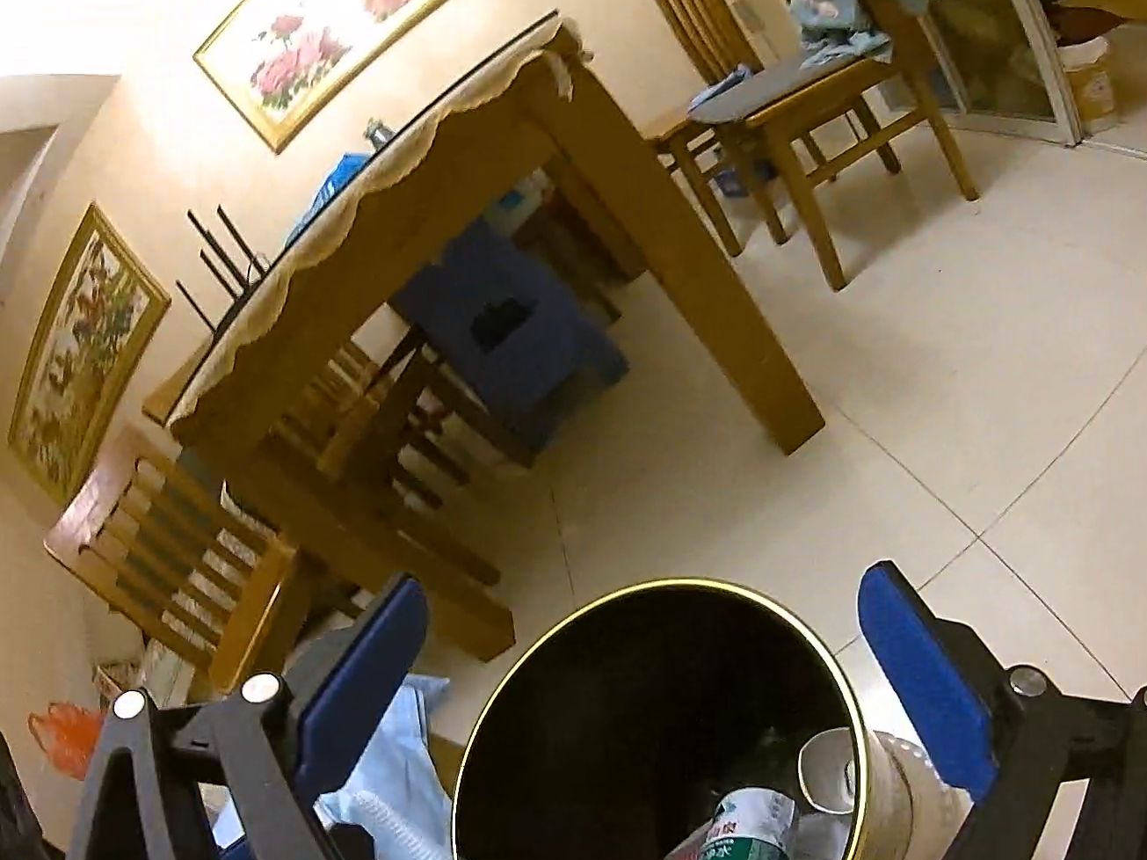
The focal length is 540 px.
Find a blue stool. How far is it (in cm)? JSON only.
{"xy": [489, 305], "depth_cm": 132.8}
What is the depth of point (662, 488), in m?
1.074
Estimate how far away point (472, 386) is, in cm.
135.5
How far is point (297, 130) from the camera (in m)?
1.630
